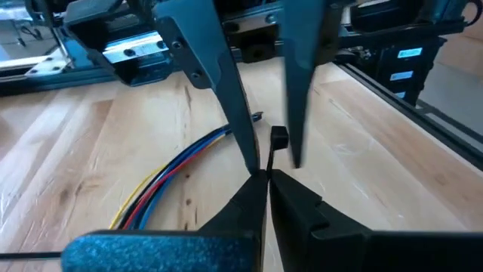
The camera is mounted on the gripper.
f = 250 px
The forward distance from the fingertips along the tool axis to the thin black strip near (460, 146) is 99 millimetres.
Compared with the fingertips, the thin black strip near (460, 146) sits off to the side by 179 millimetres to the right.
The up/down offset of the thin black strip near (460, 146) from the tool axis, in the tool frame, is 24 millimetres down.
